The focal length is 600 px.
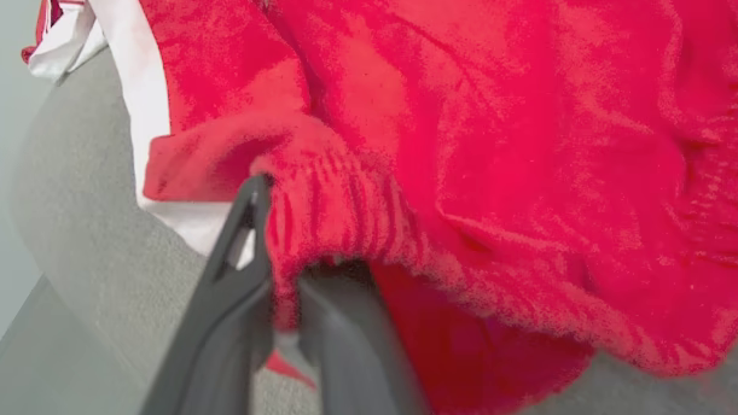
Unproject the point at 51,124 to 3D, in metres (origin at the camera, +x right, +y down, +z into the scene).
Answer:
(-0.259, -0.066, 0.451)

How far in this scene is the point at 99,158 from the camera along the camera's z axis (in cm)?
35.3

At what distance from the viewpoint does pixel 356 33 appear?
221mm

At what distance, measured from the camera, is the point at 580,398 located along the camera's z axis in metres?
0.141

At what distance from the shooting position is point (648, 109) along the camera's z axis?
151 mm

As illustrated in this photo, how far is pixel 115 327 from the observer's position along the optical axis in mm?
281

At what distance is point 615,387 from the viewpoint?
137 millimetres

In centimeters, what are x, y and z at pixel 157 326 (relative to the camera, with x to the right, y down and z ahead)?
(-9.1, 5.2, 25.3)

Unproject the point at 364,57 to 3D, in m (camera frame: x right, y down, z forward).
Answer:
(-0.001, -0.054, 0.212)

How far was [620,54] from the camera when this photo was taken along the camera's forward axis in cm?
16.0

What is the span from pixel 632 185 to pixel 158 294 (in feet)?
0.637

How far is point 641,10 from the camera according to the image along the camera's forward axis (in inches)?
6.34

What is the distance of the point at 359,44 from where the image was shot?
0.712 feet
